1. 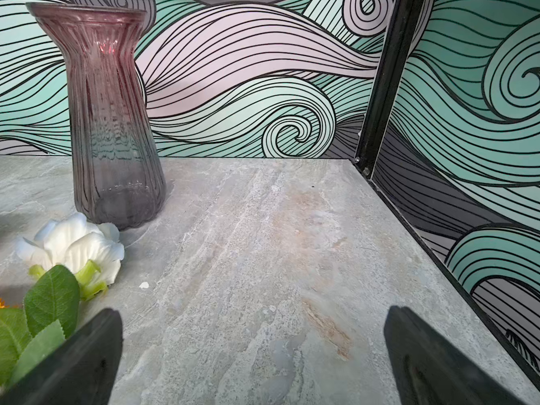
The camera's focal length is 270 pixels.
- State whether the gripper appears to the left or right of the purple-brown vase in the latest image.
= right
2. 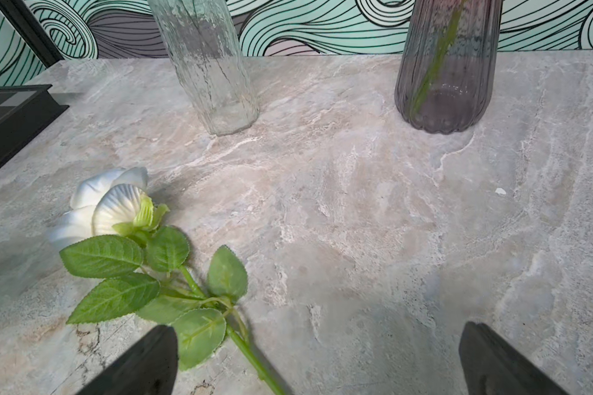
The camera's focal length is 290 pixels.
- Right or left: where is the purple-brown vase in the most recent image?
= right
